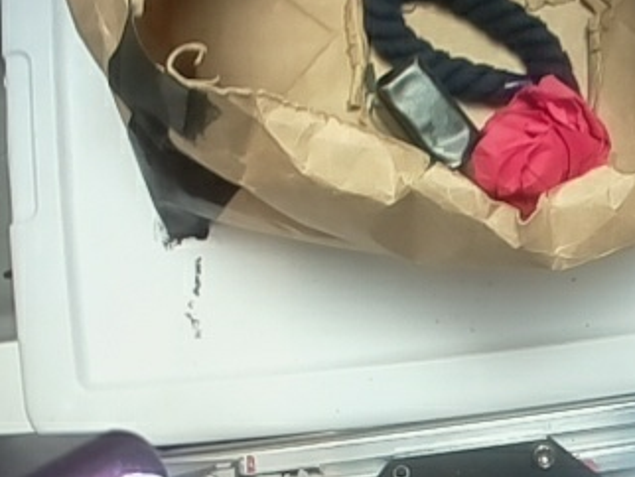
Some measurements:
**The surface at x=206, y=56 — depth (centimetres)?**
31 centimetres

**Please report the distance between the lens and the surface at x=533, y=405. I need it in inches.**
11 inches

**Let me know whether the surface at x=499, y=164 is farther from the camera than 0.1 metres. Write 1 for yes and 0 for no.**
1

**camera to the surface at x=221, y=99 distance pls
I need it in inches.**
7 inches

